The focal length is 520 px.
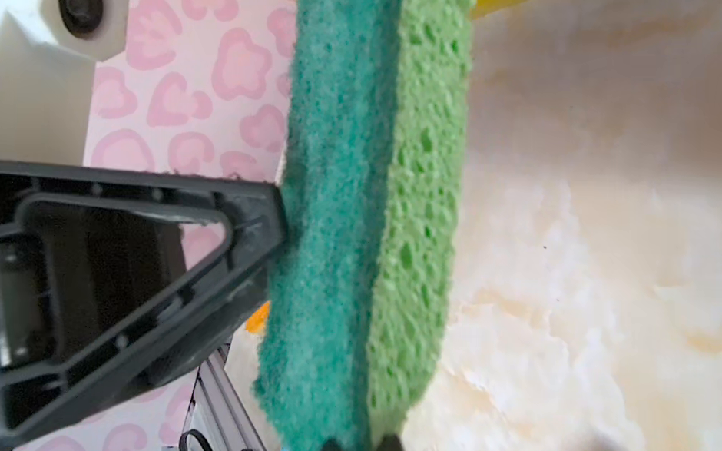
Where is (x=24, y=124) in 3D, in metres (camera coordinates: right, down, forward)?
(-0.109, -0.031, 0.164)

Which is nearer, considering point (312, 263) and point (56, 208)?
point (312, 263)

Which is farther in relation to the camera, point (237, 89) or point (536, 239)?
point (237, 89)

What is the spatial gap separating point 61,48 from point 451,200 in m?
0.14

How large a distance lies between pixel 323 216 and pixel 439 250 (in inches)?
1.00

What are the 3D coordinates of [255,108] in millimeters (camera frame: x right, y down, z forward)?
(-144, -150, 693)

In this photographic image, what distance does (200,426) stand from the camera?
66.6cm

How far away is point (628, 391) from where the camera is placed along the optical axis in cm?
22.5

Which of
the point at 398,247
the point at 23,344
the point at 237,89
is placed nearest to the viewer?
the point at 398,247

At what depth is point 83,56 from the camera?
0.17m

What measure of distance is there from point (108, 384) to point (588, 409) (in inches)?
7.89

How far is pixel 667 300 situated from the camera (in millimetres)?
216

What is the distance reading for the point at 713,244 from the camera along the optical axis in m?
0.20

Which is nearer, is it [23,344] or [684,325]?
[23,344]

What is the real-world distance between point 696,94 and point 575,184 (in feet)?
0.21

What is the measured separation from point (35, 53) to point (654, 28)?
0.846 ft

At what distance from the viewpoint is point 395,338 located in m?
0.09

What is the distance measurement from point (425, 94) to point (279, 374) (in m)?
0.06

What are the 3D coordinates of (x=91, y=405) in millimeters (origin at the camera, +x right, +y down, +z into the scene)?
(-67, 41, 133)

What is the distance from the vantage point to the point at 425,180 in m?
0.10

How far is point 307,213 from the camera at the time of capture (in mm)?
114

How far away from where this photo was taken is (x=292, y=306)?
115 millimetres

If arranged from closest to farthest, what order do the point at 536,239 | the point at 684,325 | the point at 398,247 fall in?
the point at 398,247, the point at 684,325, the point at 536,239
